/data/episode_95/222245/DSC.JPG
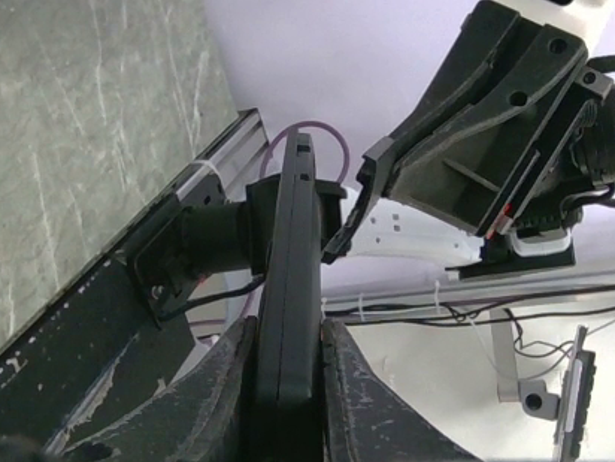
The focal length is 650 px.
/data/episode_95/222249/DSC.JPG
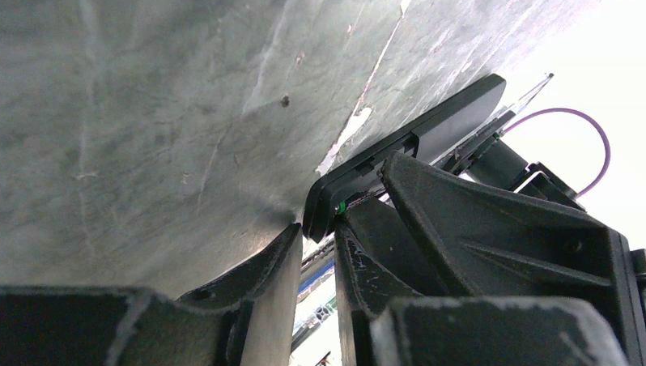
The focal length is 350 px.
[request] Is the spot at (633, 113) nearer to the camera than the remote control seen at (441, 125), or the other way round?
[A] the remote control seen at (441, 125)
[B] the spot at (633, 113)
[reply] A
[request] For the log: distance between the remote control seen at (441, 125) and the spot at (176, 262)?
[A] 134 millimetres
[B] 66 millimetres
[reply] A
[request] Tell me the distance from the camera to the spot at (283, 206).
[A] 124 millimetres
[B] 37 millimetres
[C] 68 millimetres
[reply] A
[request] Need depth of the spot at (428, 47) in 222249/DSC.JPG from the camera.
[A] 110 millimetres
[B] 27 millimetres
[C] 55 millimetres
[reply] A
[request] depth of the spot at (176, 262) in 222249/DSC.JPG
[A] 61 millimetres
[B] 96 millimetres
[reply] B
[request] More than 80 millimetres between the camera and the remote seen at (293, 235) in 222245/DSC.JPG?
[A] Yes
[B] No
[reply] A
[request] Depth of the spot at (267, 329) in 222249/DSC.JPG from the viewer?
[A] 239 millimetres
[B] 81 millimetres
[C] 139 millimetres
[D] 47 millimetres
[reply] B
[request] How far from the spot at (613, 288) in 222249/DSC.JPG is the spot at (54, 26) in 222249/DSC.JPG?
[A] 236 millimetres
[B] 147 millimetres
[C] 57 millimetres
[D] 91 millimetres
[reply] B
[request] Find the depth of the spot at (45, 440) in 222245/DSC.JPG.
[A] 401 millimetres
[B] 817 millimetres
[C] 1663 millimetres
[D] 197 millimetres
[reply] A
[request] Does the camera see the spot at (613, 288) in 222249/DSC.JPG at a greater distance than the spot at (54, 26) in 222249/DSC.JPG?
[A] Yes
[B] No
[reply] A
